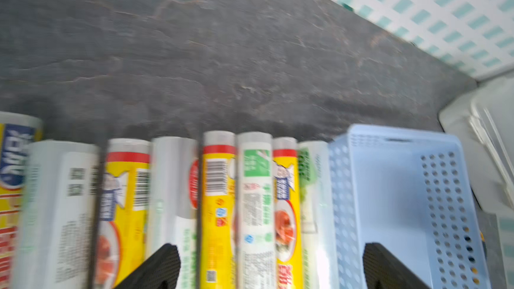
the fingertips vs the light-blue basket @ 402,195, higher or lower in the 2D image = Lower.
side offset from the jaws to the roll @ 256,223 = 0.5 in left.
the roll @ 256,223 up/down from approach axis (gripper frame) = 3.6 in down.
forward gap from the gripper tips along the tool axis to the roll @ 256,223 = 4.1 in.
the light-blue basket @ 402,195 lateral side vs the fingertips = Right.
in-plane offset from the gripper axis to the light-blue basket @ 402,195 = 10.2 in right, then 6.4 in down.
